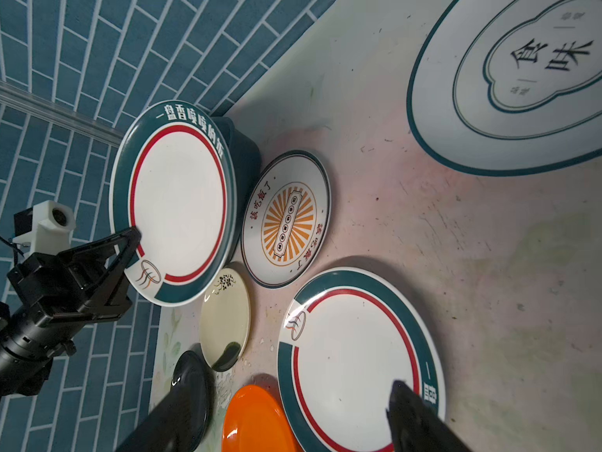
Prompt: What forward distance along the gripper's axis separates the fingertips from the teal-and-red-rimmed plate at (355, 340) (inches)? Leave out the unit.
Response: 5.4

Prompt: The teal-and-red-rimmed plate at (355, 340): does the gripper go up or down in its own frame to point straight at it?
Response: down

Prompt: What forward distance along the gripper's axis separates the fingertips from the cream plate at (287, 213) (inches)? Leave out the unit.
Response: 11.5

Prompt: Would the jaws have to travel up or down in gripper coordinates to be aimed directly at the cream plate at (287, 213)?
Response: down

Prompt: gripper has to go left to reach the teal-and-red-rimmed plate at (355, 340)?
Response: no

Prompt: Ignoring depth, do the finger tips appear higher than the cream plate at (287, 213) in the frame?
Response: no

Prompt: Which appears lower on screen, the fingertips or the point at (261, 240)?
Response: the fingertips

